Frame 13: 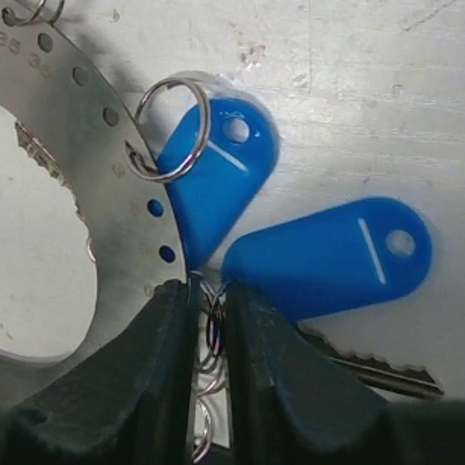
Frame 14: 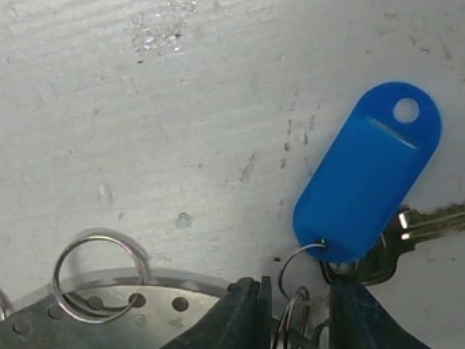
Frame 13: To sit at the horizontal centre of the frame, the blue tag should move left.
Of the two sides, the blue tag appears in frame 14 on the right.
